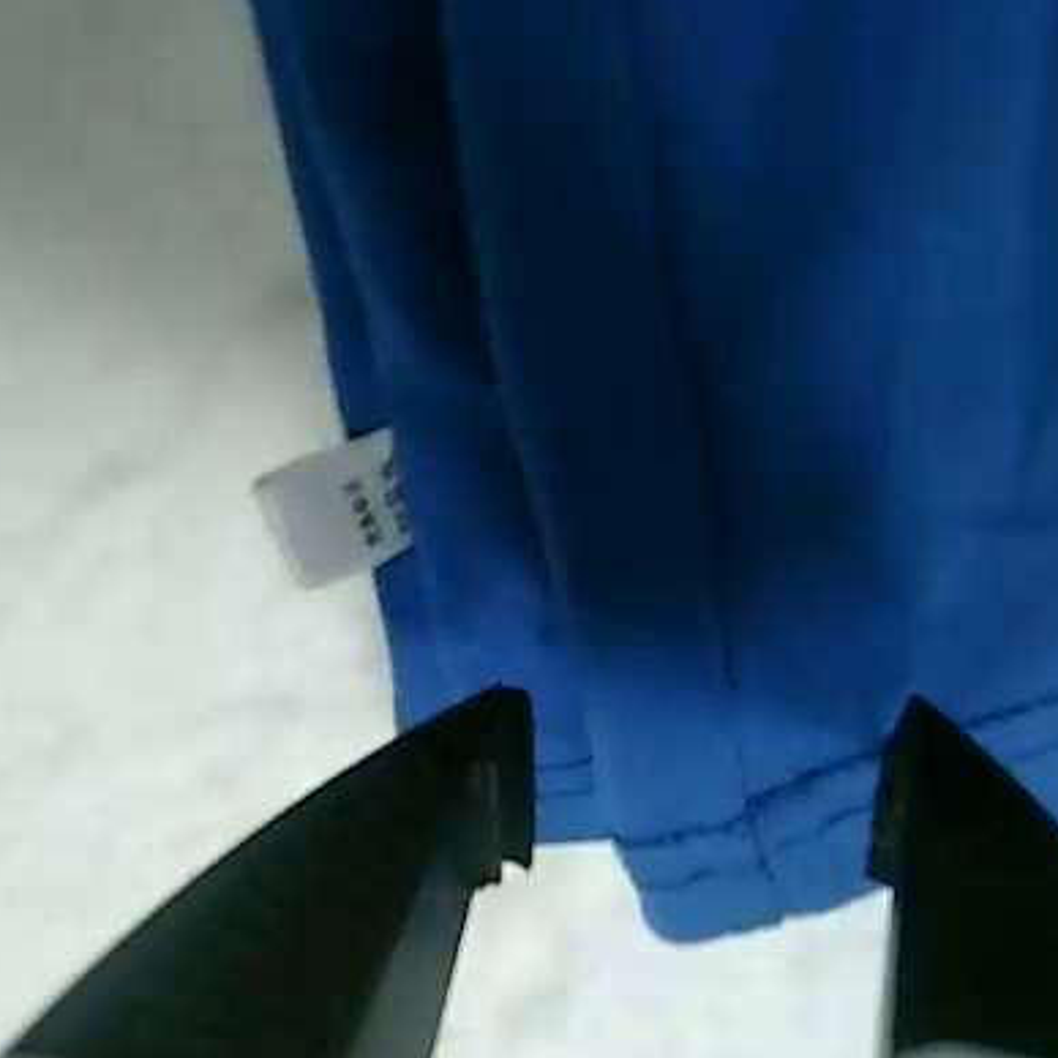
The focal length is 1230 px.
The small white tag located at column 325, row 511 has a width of 1.5 cm.
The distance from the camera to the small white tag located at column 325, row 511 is 14.4 cm.
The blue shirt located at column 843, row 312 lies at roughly 13.6 cm from the camera.
